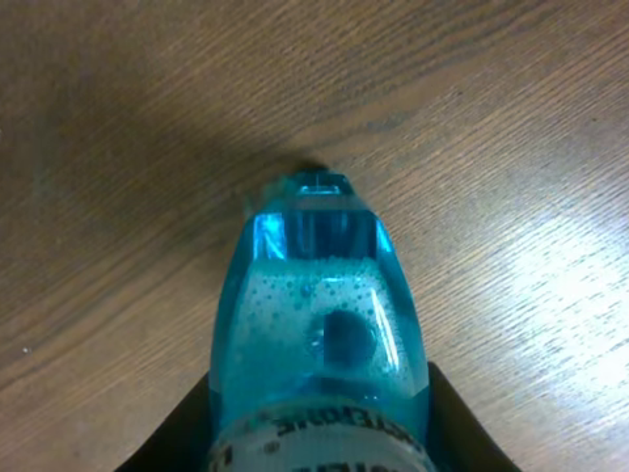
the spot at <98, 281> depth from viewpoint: 0.197 m.
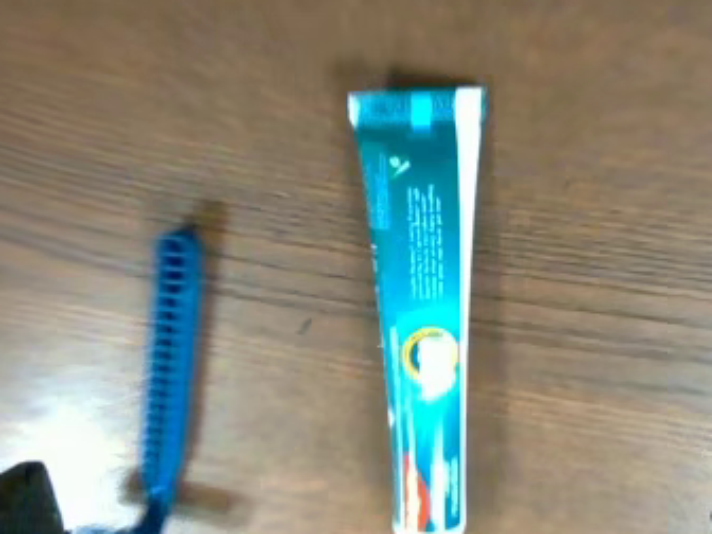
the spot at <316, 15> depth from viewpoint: 0.180 m.
